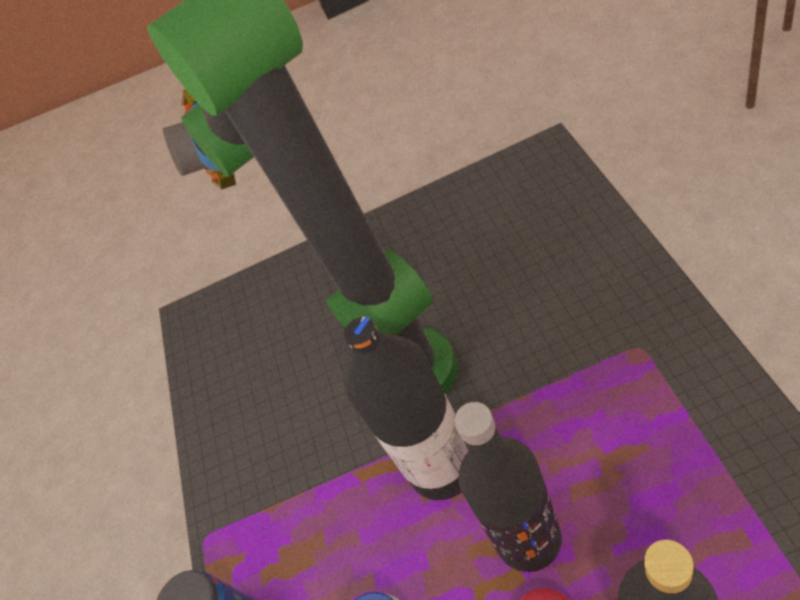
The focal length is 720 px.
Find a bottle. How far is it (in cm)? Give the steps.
Pixel: (404, 408)
Opposite edges: (368, 425), (442, 389)
Apparent size = √((442 - 368)² + (425 - 389)²) = 82 px
Physical size ≈ 8.3 cm
Depth = focal length × physical size / apparent size = 720 × 8.3 / 82 = 72.9 cm
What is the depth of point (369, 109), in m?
2.752
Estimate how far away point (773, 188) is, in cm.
201.1
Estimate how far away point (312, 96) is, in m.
2.910
